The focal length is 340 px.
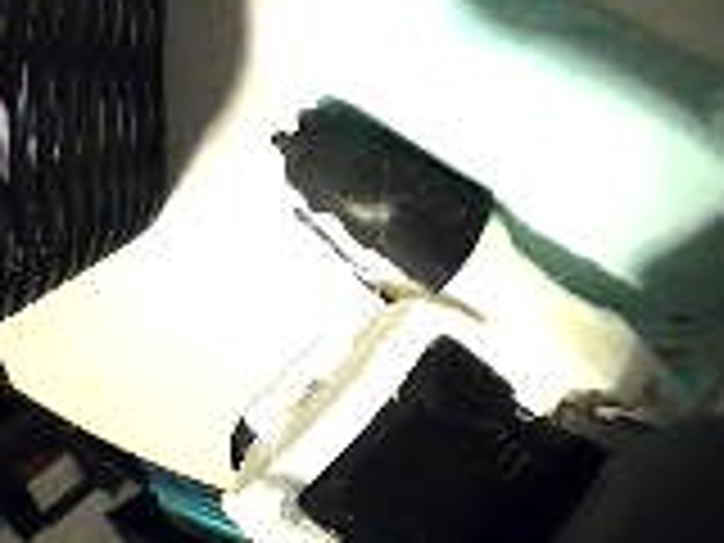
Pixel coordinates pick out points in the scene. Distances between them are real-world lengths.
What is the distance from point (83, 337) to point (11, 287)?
0.493 feet

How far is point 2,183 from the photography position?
49mm

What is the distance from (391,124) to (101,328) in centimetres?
19.8

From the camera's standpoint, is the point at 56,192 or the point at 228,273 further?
the point at 228,273

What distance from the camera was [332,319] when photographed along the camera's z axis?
13.9cm

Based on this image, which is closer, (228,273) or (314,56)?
(314,56)

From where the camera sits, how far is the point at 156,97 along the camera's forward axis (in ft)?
0.336

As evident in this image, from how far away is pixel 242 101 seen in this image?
0.108 meters

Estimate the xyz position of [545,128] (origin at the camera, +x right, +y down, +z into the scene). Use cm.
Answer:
(6.1, -4.0, 10.1)

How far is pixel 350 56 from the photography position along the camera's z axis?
0.098 meters

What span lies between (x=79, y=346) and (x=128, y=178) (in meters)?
0.164

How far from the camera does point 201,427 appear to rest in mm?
184

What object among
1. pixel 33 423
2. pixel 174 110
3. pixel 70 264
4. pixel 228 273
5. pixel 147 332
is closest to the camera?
pixel 70 264

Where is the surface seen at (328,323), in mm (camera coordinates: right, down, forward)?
(-13, 21, 140)

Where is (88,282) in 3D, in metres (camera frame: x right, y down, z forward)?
(-0.155, 0.016, 0.158)

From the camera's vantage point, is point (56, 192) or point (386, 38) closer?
point (56, 192)

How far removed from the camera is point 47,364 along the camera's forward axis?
0.207 m

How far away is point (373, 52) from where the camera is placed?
0.318 feet

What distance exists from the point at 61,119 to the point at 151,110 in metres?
0.046

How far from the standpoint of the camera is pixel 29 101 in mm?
49

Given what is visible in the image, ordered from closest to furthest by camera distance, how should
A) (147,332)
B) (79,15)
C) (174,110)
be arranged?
(79,15)
(174,110)
(147,332)

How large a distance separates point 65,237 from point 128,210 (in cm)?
3.1

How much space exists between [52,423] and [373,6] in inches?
36.11
